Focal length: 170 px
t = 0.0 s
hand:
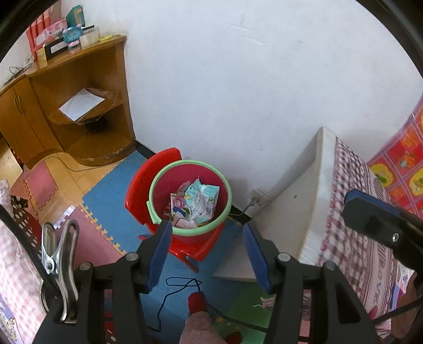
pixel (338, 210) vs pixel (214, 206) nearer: pixel (338, 210)
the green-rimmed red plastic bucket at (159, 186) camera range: 51.6 centimetres
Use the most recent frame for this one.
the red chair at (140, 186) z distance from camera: 48.3 centimetres
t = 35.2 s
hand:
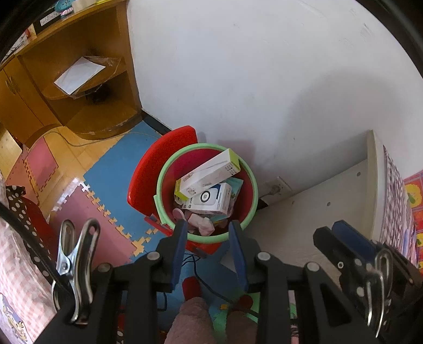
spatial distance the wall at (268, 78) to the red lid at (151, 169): 37.1 centimetres
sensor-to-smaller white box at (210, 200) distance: 41.4 centimetres
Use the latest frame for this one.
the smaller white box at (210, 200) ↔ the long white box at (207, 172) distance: 7.2 centimetres
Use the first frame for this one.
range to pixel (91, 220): 77.4 centimetres
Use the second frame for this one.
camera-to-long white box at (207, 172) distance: 39.9 centimetres
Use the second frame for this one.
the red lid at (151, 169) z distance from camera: 40.9 centimetres
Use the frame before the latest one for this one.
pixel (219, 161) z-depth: 71.4 centimetres
